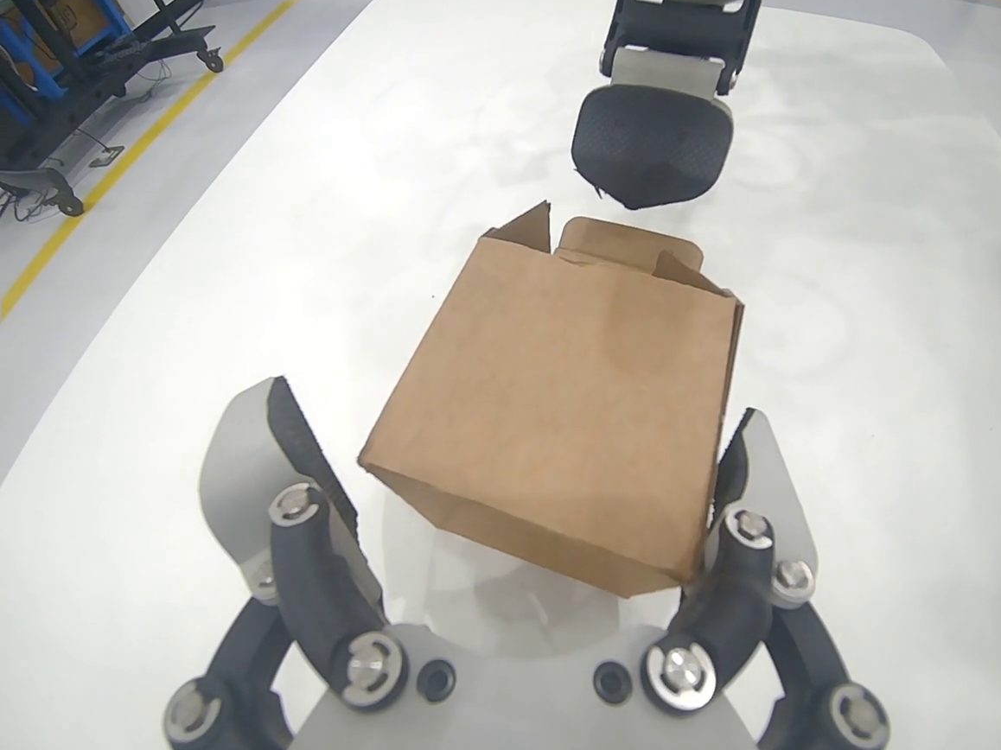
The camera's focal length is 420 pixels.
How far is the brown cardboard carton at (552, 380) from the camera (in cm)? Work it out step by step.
Real size ≈ 8.0 cm
Opposite edges: (425, 333), (718, 443)
Apparent size = √((718 - 425)² + (443 - 333)²) = 313 px
Depth = focal length × real size / apparent size = 420 × 8.0 / 313 = 10.7 cm
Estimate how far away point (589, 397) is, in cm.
10.1
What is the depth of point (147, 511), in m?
0.175
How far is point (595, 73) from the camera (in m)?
0.333
